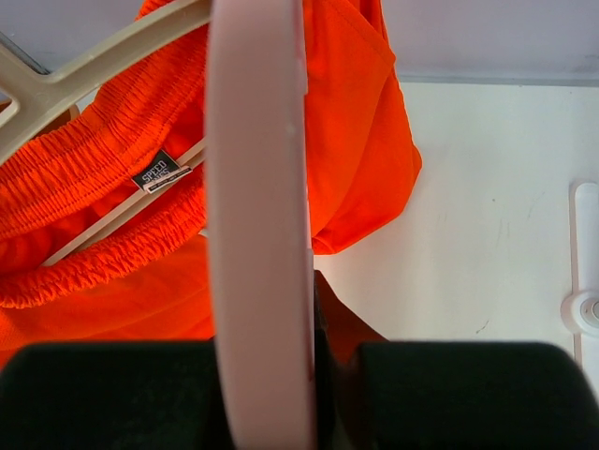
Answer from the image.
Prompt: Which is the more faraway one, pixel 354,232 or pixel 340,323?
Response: Pixel 354,232.

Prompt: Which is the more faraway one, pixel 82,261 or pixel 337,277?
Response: Pixel 337,277.

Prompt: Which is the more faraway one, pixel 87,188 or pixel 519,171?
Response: Pixel 519,171.

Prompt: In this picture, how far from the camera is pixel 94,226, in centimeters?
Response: Maybe 24.8 cm.

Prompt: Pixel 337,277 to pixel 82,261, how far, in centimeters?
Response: I get 36.9 cm.

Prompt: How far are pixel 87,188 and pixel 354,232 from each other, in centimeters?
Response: Close to 38.7 cm.

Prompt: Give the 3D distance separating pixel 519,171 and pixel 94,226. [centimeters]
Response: They're about 57.3 cm apart.

